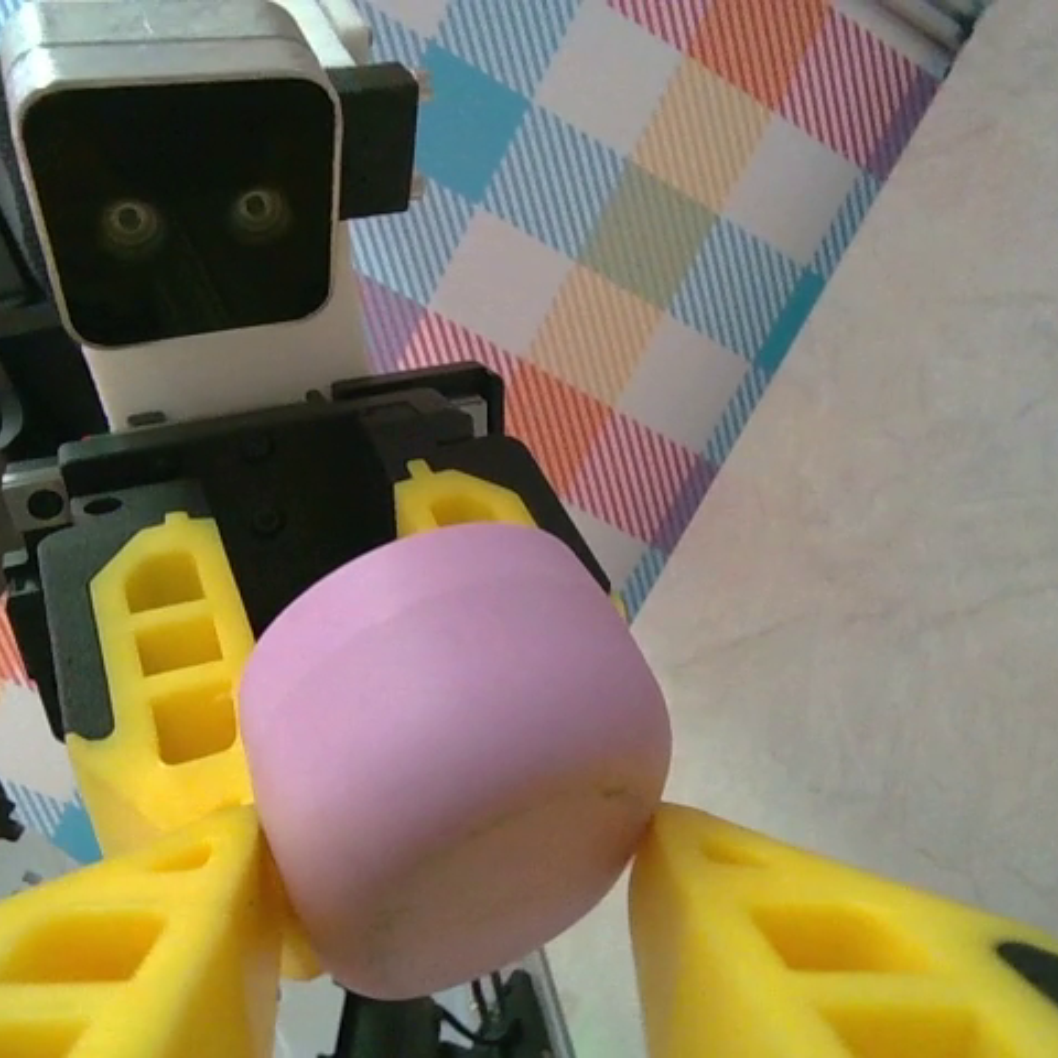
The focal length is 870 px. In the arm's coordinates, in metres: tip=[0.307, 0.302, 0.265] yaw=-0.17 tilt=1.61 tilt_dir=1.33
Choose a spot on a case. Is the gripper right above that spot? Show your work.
Case: pixel (452, 761)
Spot straight below the gripper: (528, 891)
Offset right in the image: about 0.021 m, after correcting for the viewing angle (in raw pixels, the point is left of the landing spot)
Offset up in the image: about -0.014 m, after correcting for the viewing angle (in raw pixels, the point is above the landing spot)
Image right, in the arm's axes = (cos(yaw), sin(yaw)) = (cos(-0.17), sin(-0.17)) = (0.986, -0.169)
Image up, in the arm's axes = (-sin(yaw), cos(yaw)) = (0.169, 0.986)
Move = offset right * image right + offset up * image up = 0.021 * (0.986, -0.169) + (-0.014) * (0.169, 0.986) = (0.018, -0.017) m
New position = tip + move = (0.307, 0.302) + (0.018, -0.017) = (0.325, 0.285) m
Distance to move = sqrt(0.018^2 + (-0.017)^2) = 0.025 m
Lined up (within 0.02 m)? 0.025 >= 0.02, so no
